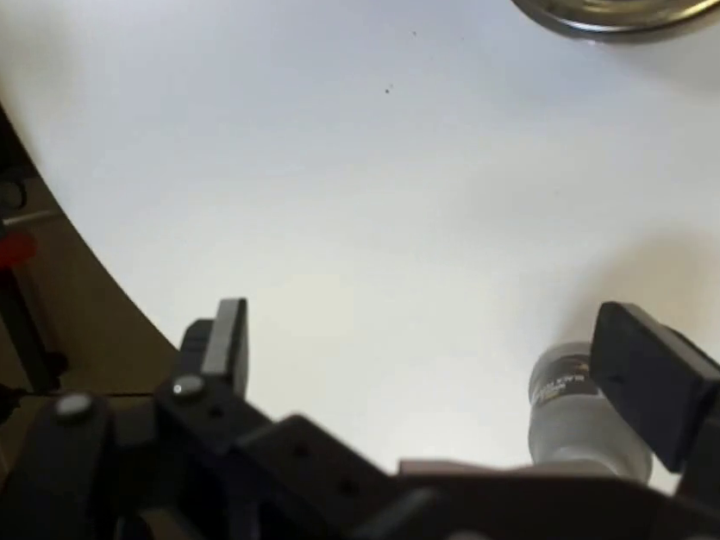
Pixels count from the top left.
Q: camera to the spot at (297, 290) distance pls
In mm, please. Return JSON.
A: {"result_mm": 320}
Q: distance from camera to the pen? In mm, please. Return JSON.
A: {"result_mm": null}
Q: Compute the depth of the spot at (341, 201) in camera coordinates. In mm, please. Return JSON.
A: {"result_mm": 298}
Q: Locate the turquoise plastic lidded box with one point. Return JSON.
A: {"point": null}
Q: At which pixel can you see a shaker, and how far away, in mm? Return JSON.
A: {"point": [574, 426], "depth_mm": 216}
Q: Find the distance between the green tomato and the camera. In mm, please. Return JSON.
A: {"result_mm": null}
